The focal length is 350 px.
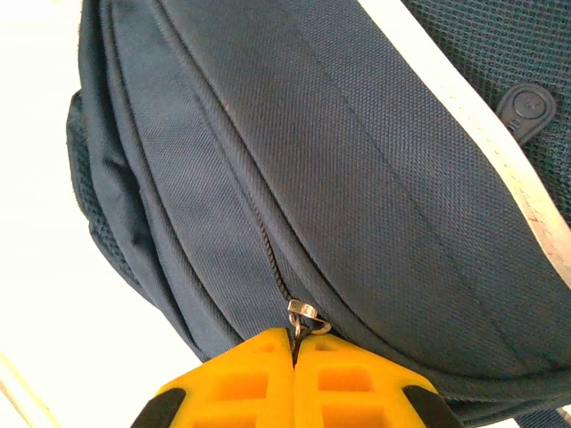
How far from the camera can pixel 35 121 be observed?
28.0 cm

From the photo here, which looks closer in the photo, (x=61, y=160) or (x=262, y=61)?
(x=262, y=61)

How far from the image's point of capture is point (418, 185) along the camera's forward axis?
10.0cm

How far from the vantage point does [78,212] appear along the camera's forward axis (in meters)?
0.269

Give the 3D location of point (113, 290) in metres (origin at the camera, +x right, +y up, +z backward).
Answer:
(-0.131, -0.058, -0.261)

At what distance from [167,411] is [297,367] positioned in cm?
2.6

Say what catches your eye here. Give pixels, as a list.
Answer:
- snap button (526, 106)

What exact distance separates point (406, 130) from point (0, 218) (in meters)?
0.327

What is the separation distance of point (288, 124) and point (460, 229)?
58mm

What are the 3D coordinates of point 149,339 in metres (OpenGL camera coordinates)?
(-0.102, -0.092, -0.254)

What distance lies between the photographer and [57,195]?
27.3 cm

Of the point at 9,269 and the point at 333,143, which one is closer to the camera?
the point at 333,143

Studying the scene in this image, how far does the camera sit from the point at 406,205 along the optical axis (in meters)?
0.100

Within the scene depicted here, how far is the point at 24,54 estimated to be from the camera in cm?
28.4

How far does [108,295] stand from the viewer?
0.859 feet

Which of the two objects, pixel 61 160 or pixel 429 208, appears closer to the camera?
pixel 429 208

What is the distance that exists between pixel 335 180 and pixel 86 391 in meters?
0.274

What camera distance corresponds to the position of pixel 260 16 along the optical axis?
0.362 ft
